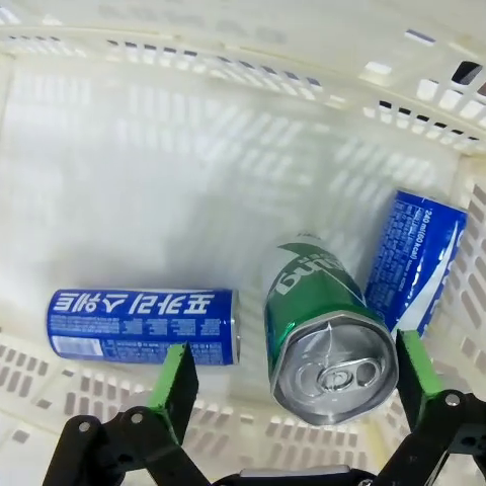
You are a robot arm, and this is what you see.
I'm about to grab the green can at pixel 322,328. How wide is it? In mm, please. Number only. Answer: 46
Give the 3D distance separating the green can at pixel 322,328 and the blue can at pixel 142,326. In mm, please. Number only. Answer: 135
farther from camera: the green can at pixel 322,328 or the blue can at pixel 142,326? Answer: blue can
